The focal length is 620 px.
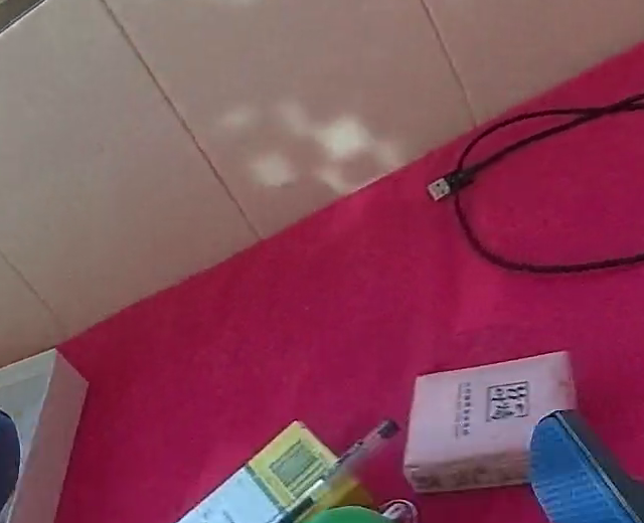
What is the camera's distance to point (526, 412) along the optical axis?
0.791 ft

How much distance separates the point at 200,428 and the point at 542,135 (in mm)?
306

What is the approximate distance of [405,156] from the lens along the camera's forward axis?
482 mm

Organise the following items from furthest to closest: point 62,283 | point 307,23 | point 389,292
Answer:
point 62,283, point 307,23, point 389,292

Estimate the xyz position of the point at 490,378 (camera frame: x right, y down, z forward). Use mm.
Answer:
(74, 51, 262)

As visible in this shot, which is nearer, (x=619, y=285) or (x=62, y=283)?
(x=619, y=285)

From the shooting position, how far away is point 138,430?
0.39 metres

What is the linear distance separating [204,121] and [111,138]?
72 millimetres

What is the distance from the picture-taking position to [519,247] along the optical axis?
0.35m

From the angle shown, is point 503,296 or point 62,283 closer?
point 503,296

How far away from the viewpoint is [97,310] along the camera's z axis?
52.2 cm

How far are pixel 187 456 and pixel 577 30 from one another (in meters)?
0.42

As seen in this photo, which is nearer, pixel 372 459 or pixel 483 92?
pixel 372 459

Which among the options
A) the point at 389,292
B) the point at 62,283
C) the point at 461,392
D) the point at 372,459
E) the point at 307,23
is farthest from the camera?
the point at 62,283

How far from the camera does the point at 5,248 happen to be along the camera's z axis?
1.564 ft

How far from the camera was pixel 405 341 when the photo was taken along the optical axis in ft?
1.13

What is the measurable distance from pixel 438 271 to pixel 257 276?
0.492 ft

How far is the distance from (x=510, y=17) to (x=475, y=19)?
2.9 centimetres

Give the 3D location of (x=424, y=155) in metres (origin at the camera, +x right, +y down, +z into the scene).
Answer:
(0.081, -0.083, 0.483)

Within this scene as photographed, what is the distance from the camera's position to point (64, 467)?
1.281 ft

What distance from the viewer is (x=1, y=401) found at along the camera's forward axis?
470mm

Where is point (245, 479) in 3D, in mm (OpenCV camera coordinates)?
(-37, 108, 293)

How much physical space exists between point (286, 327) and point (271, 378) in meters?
0.04
